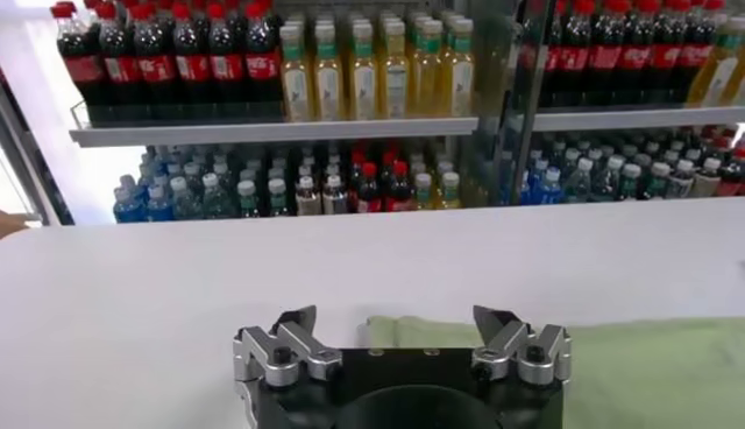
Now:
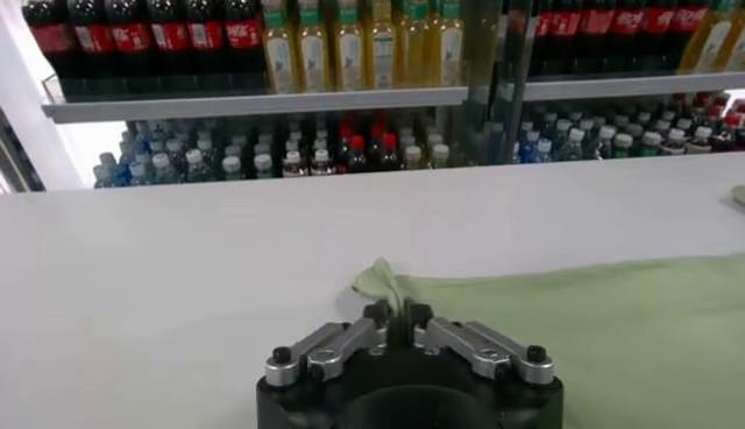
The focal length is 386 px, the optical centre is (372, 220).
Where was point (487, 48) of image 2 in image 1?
[497, 81]
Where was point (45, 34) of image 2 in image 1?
[77, 65]
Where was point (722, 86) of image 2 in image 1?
[731, 120]
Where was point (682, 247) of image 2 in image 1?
[687, 294]
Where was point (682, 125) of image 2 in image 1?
[691, 156]
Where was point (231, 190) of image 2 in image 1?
[252, 226]
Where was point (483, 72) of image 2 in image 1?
[493, 103]
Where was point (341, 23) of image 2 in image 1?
[356, 57]
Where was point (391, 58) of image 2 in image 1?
[404, 90]
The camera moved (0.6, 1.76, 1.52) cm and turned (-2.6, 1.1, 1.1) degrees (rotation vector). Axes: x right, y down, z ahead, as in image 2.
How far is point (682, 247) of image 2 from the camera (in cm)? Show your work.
In image 1: (687, 294)
Lens distortion: small
Corrected for the turn = (687, 294) rotated by (2.6, -1.1, -1.1) degrees = (674, 269)
Disparity in y = 269 - 247 = 22 px
Pixels from centre = 269 - 220 = 49 px
Depth = (focal length * move down - pixels from centre * move ahead) / disparity = (386 * 1.76 - 49 * 1.52) / 22 = (679.36 - 74.48) / 22 = 604.88 / 22 = 27.5 cm
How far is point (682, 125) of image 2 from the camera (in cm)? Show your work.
In image 1: (691, 156)
Lens distortion: small
Corrected for the turn = (691, 156) rotated by (2.6, -1.1, -1.1) degrees = (680, 133)
Disparity in y = 133 - 125 = 8 px, too small to triangulate
Depth by eye: about 102.8 cm
